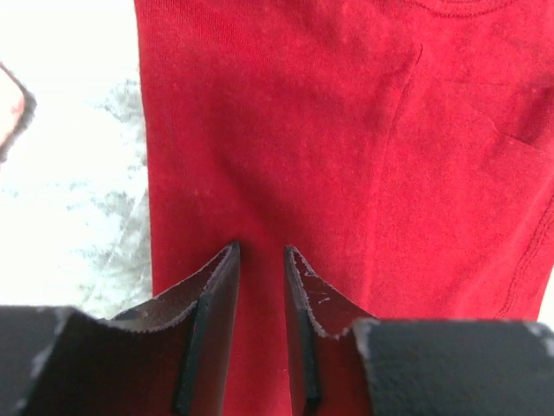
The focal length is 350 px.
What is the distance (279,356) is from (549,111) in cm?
20.1

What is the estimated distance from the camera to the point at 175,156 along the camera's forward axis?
0.132 meters

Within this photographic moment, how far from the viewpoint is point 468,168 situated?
0.621 feet

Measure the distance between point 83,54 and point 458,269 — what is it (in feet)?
0.690

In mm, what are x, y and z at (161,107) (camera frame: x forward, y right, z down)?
(127, -42, -37)

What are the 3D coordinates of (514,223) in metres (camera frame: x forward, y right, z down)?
(0.210, 0.145, 0.009)

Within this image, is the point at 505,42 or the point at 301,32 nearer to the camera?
the point at 301,32

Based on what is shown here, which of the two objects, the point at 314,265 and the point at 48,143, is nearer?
the point at 48,143

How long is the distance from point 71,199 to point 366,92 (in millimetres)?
130

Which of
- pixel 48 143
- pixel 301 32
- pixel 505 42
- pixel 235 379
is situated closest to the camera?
pixel 48 143

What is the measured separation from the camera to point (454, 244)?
0.642 feet

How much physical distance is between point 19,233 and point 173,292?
70 millimetres

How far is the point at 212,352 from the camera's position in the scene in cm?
9.2

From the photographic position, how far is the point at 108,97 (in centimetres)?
12.0

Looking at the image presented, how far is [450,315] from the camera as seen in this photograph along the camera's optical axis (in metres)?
0.206

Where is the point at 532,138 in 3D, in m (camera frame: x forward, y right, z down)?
(0.197, 0.146, -0.040)

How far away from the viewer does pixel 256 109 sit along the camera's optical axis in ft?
0.462

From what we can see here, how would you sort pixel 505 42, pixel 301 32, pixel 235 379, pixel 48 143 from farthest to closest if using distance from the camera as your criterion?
1. pixel 505 42
2. pixel 235 379
3. pixel 301 32
4. pixel 48 143

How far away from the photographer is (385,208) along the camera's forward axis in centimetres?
17.5

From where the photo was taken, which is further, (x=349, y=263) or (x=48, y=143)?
(x=349, y=263)

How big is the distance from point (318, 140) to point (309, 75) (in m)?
0.028

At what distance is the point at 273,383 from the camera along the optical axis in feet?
0.560

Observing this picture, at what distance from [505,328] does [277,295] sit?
135 millimetres
